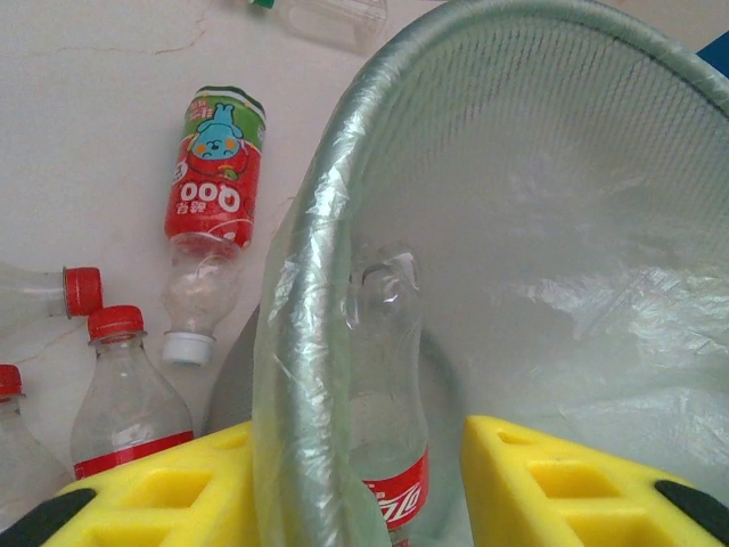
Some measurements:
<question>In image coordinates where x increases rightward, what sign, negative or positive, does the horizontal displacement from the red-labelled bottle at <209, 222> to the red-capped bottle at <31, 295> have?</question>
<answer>negative</answer>
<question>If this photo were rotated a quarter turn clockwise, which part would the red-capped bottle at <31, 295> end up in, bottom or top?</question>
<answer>top</answer>
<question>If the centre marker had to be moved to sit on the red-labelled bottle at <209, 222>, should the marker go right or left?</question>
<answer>left</answer>
